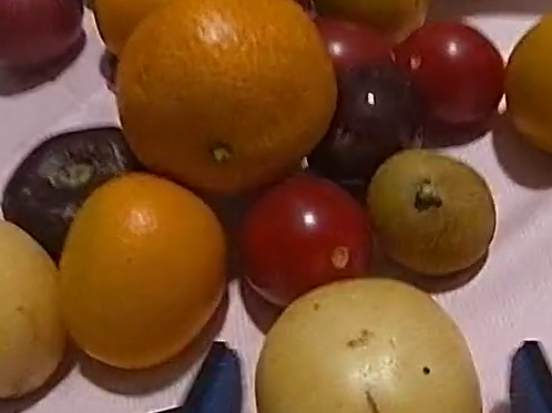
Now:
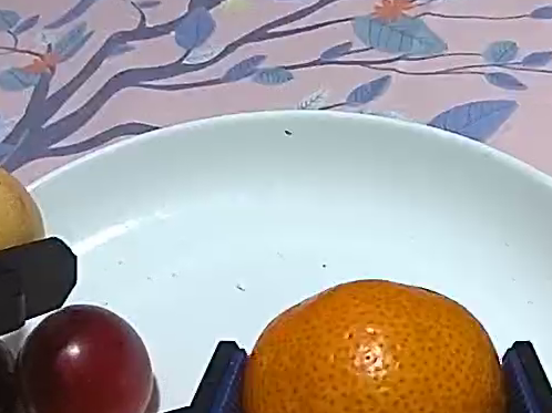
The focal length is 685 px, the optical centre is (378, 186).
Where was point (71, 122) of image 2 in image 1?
out of view
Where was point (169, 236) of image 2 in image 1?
out of view
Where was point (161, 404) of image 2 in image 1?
out of view
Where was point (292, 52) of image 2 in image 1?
out of view
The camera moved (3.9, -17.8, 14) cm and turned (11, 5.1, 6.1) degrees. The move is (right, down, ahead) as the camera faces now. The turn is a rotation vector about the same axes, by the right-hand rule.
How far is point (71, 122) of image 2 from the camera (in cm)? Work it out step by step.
Same point in image 1: out of view, so can't triangulate
Depth by eye: about 33.6 cm
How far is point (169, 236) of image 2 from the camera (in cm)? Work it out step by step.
Same point in image 1: out of view, so can't triangulate
Depth by eye: about 24.7 cm
